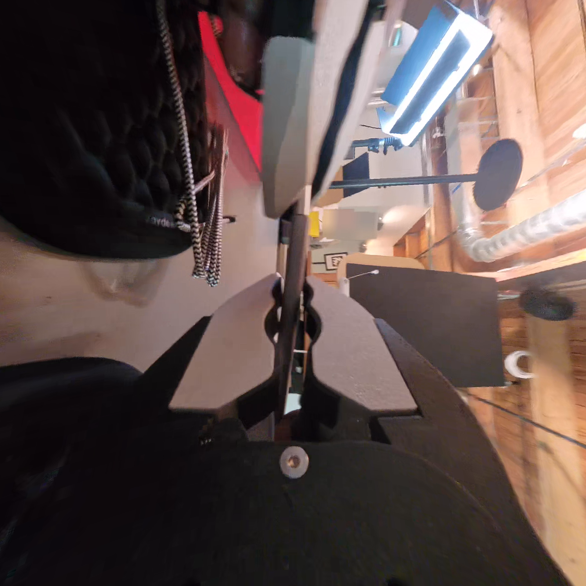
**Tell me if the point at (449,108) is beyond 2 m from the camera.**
Yes.

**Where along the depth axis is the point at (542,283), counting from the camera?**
2.203 m.

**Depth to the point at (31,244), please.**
0.083 m.

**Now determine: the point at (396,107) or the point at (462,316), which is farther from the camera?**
The point at (396,107).

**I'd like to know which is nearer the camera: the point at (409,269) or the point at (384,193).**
The point at (409,269).

